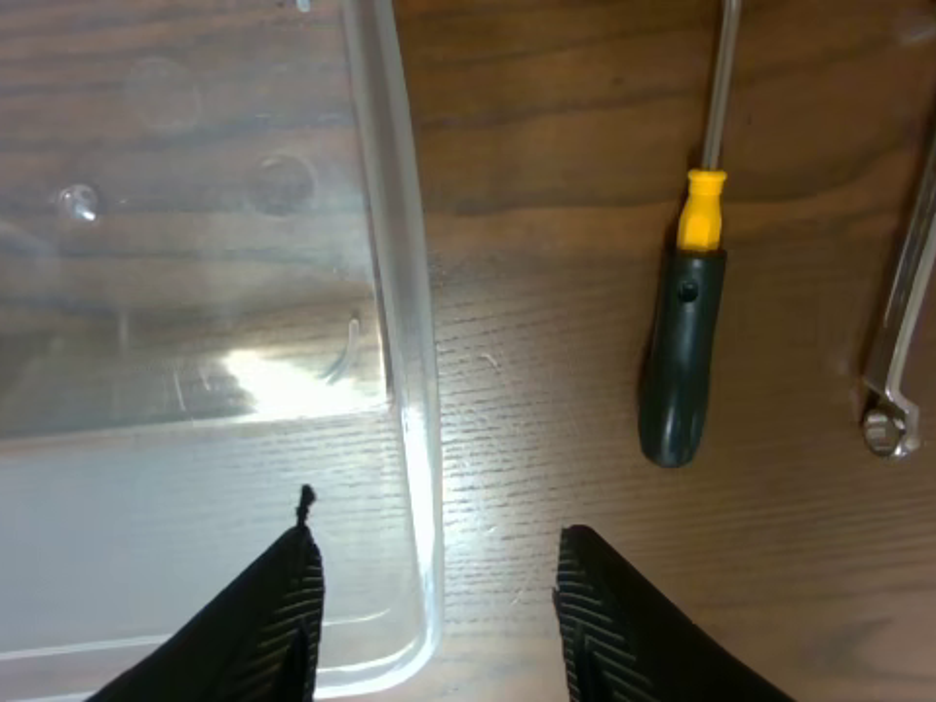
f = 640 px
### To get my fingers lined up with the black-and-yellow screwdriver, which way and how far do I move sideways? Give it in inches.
right 3 inches

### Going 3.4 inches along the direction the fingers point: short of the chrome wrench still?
yes

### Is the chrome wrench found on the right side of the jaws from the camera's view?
yes

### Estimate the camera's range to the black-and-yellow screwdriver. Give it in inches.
8 inches

